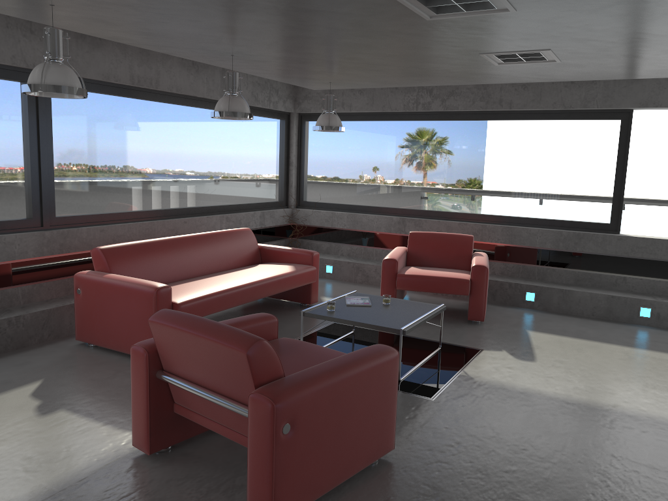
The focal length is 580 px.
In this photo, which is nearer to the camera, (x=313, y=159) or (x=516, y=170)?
(x=516, y=170)

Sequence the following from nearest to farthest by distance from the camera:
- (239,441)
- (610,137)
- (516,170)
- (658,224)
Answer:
(239,441) < (610,137) < (516,170) < (658,224)

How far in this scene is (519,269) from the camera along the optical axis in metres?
7.59

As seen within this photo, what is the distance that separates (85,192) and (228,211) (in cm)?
225

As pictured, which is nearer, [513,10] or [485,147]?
[513,10]

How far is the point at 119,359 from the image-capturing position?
16.1ft

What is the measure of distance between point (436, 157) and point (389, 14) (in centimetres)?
466

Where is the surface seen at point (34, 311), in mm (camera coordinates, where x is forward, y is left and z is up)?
(5178, 2677, -546)

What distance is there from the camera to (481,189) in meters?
7.91

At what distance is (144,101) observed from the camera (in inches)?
259

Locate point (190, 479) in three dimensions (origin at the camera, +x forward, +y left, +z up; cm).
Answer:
(311, 77, -123)

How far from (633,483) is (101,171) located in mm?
5528

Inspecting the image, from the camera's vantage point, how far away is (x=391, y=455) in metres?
3.44

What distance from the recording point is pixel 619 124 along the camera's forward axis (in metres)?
7.00

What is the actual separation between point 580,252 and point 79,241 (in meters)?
5.81

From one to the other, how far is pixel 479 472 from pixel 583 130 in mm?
5307

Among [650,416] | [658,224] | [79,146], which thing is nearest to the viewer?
[650,416]

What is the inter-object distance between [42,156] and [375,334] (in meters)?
3.66

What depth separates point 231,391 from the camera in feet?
9.42

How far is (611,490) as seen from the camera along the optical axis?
3142mm

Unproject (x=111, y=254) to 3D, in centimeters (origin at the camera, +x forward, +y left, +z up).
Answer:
(527, 202, -4)

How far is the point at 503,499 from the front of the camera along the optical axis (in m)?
3.03

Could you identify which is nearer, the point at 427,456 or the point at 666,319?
the point at 427,456
